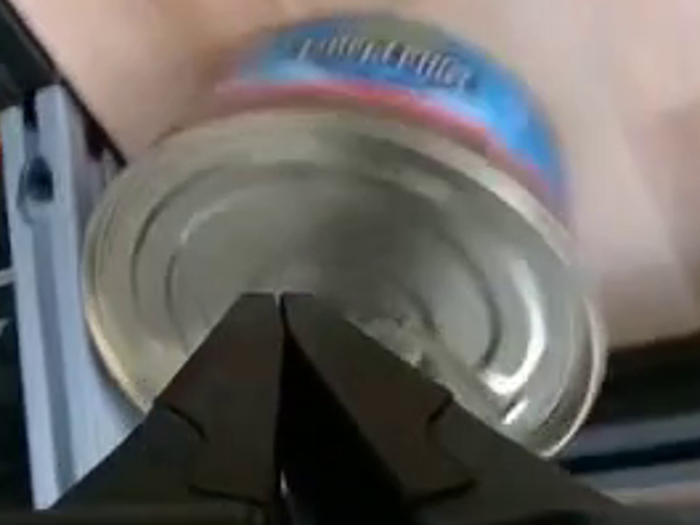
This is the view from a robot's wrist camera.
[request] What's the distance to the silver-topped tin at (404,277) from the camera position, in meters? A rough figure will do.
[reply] Its depth is about 0.14 meters.
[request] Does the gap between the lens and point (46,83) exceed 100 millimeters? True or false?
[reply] True
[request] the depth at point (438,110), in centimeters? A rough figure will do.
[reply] Maybe 13 centimeters.
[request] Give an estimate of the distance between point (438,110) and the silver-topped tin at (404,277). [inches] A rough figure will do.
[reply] I get 1 inch.
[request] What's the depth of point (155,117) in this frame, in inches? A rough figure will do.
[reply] Its depth is about 7 inches.
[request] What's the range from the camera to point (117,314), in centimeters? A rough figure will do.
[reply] It's roughly 15 centimeters from the lens.
